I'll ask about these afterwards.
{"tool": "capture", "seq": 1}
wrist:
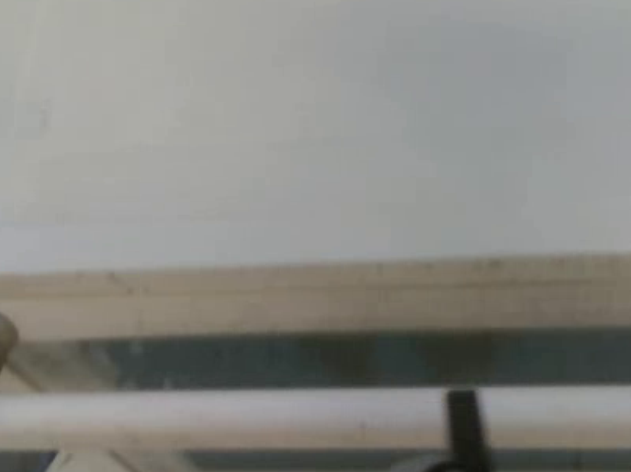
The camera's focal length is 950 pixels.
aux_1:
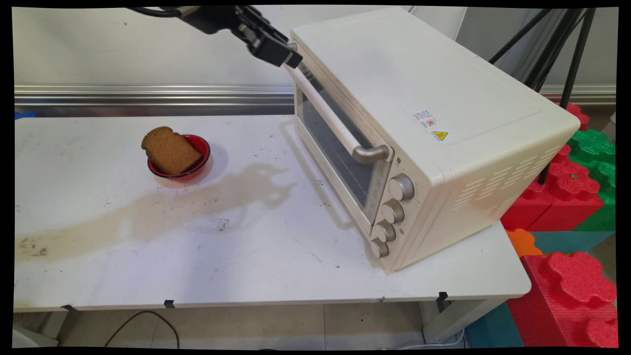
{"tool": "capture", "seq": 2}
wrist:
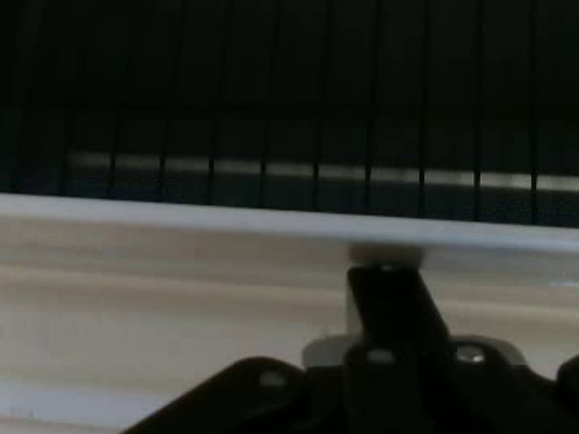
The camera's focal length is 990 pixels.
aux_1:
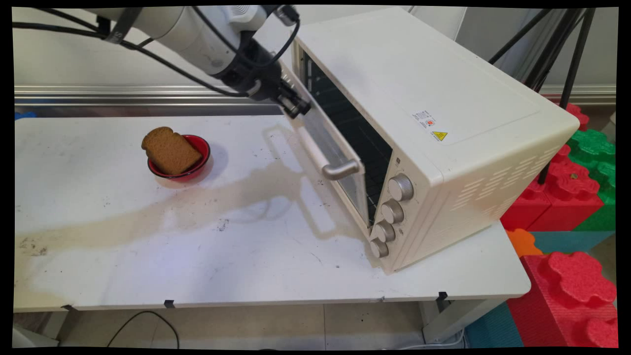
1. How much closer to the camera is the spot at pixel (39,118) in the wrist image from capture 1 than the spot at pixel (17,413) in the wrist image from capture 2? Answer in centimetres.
7.2cm
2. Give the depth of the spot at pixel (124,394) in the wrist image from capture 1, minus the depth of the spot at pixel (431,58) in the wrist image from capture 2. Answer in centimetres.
-16.3cm
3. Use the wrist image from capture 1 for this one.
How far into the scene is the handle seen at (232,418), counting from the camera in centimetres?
32.3cm
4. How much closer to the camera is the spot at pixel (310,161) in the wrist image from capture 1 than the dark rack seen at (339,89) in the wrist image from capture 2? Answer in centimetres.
14.4cm
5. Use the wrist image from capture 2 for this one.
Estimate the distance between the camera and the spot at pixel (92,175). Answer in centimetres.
49.0cm
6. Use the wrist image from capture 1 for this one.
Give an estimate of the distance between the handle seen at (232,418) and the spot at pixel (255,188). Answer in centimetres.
8.5cm
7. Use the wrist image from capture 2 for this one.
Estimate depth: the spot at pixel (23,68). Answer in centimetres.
50.0cm
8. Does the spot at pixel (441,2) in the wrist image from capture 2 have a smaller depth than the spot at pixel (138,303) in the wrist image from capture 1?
nope
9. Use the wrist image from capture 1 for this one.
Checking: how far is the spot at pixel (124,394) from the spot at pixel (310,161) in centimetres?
10.6cm
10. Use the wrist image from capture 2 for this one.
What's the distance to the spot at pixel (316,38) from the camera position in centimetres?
50.6cm
